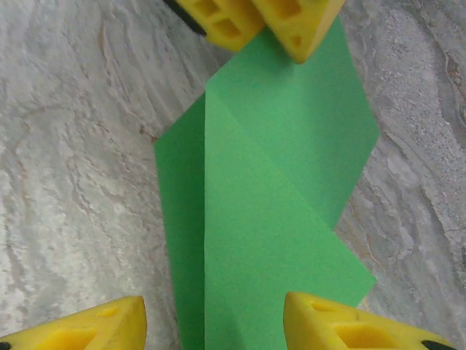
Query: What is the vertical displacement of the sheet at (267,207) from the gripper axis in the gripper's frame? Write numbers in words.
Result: up: two centimetres
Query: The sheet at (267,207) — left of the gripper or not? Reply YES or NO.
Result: NO
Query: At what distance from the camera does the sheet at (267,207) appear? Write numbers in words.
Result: eleven centimetres
